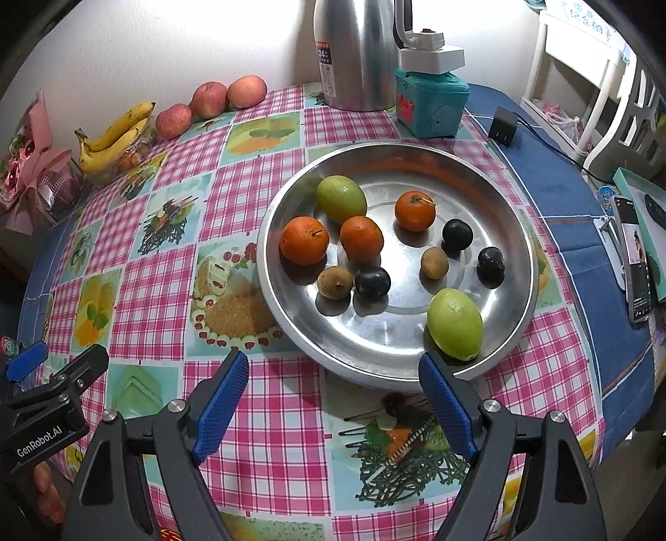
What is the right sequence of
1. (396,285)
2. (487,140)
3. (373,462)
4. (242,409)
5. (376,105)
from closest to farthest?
(373,462) → (242,409) → (396,285) → (487,140) → (376,105)

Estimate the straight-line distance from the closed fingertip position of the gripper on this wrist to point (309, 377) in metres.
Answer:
0.064

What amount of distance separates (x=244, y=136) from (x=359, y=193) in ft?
0.792

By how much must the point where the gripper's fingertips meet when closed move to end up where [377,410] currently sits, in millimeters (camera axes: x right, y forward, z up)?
(31, 33, -51)

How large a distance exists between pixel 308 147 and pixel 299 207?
121mm

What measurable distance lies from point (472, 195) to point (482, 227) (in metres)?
0.035

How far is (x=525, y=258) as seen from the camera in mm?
171

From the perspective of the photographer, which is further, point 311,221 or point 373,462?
point 311,221

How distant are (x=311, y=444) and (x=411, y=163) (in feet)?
0.900

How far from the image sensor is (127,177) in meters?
0.348

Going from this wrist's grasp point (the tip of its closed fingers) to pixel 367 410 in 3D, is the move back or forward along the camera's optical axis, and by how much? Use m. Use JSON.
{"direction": "forward", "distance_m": 0.035}

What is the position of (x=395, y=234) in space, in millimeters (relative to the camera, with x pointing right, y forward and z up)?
(58, 226, 47)

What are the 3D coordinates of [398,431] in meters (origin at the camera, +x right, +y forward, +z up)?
(0.047, 0.153, -0.101)

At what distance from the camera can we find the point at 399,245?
0.725 ft

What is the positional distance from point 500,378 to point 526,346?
1.63 inches

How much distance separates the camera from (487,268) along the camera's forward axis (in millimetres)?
188

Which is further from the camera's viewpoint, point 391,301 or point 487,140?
point 487,140

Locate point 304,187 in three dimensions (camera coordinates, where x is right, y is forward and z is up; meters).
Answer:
(-0.027, 0.229, 0.094)

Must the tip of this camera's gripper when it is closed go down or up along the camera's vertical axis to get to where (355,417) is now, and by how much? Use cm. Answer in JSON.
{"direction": "down", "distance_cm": 5.5}

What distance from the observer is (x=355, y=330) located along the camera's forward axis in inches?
7.59

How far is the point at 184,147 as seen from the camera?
0.341m

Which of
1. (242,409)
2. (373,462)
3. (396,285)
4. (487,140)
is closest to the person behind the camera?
(373,462)

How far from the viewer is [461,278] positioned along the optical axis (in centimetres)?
20.2

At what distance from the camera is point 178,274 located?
23.6cm

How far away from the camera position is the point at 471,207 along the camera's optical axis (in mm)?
222

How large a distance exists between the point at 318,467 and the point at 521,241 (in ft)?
0.805
